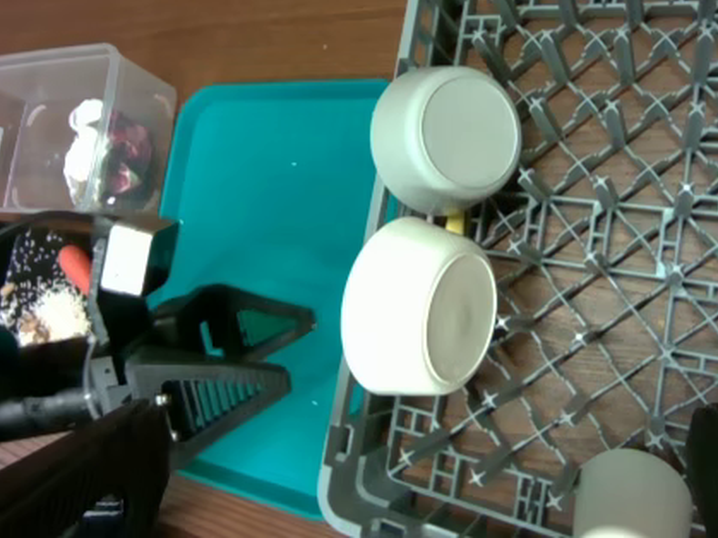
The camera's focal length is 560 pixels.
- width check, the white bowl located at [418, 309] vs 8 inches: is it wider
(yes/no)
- no
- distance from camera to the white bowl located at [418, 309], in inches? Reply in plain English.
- 13.4 inches.
